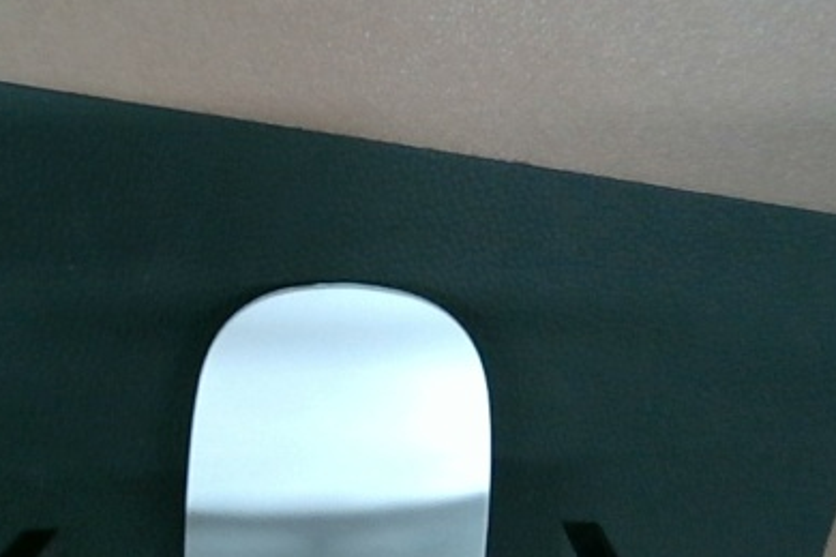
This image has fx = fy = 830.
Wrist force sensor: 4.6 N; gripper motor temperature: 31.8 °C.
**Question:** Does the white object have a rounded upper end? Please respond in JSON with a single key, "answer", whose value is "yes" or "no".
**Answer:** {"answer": "yes"}

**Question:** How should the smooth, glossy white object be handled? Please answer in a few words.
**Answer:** Grip the sides gently.

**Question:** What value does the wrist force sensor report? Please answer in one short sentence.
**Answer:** The wrist force sensor reports 4.6 N.

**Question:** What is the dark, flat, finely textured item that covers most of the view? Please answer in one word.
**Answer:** Mat

